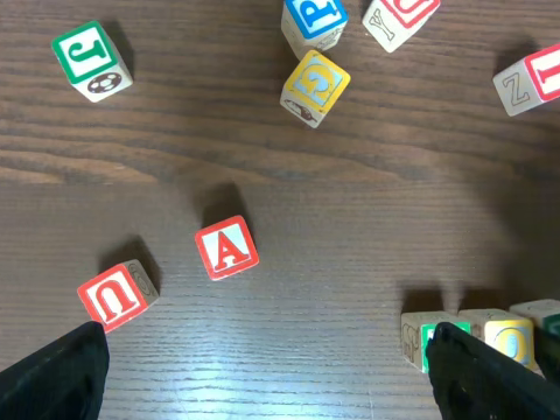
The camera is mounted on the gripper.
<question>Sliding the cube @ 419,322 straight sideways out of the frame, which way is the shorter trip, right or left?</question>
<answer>right</answer>
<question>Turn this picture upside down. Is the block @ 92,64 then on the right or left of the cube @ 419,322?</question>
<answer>right</answer>
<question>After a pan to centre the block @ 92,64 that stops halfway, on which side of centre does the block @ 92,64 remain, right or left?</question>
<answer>left</answer>
